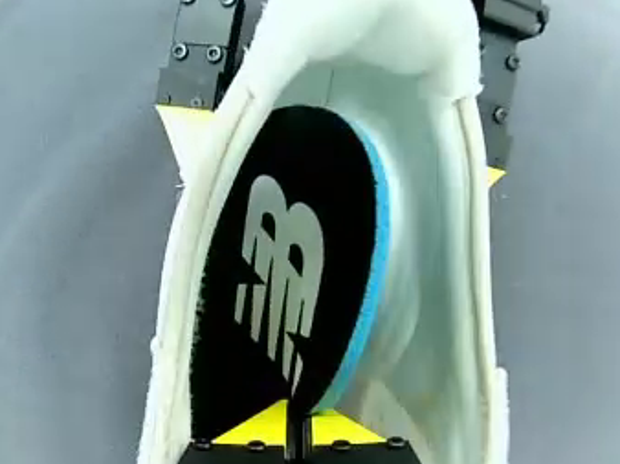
- distance camera to the black insole located at (277,274) (cm): 10.5
- depth to the point at (338,446) (cm): 8.1
- camera-nearest of the point at (13,397) and the point at (450,200): point at (450,200)
- larger camera distance the point at (149,10) or the point at (239,437): point at (149,10)
- far object the point at (0,132) vs the point at (279,426): point at (0,132)
